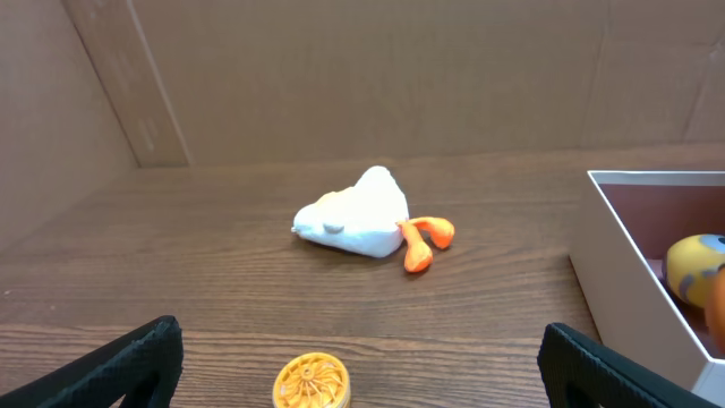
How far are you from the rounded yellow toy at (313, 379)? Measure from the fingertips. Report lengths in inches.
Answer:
7.0
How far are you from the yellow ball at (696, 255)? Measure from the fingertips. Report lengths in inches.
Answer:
12.0
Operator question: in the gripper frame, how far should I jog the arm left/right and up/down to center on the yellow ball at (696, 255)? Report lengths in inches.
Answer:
right: 9.8, then down: 3.2
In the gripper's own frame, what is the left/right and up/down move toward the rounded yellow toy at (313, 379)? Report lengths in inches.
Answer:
left: 1.3, then down: 5.6
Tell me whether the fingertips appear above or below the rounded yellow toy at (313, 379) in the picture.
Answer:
above
